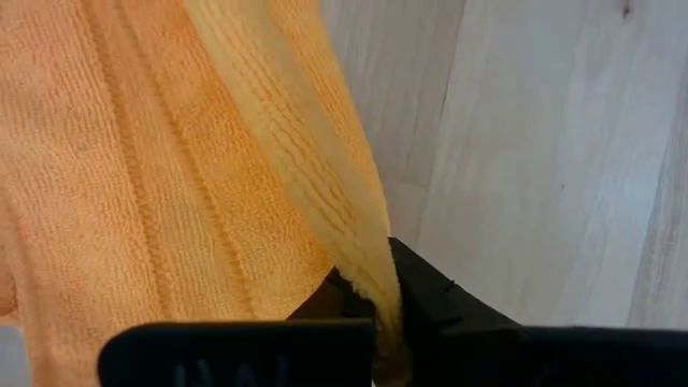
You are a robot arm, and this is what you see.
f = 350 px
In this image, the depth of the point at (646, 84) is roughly 15.2 centimeters.
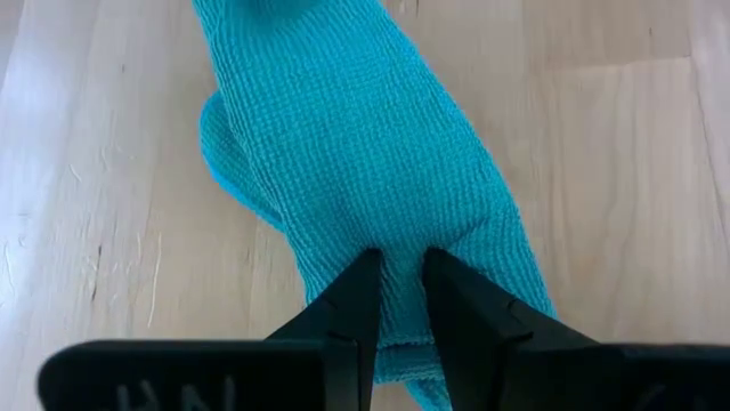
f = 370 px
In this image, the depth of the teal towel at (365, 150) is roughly 10.2 centimeters.
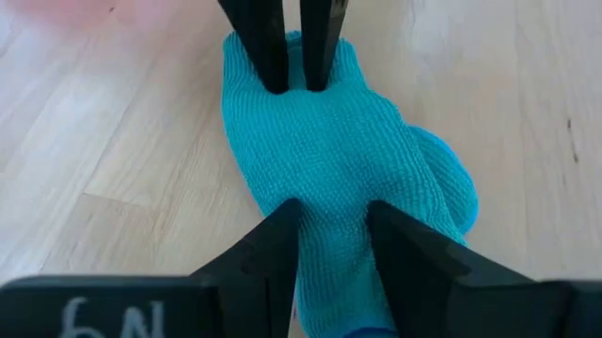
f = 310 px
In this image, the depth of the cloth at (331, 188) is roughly 11.0 centimeters.
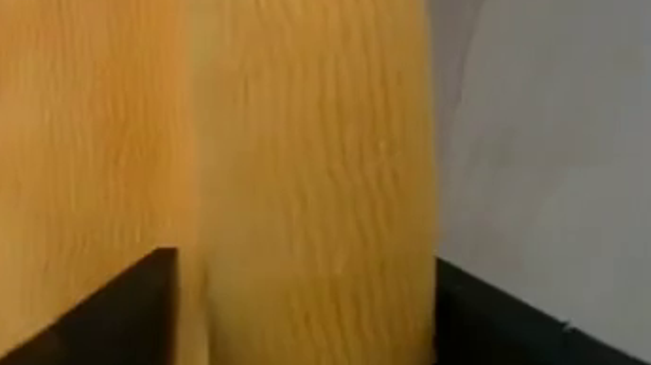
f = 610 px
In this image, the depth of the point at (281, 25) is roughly 8.4 centimeters.
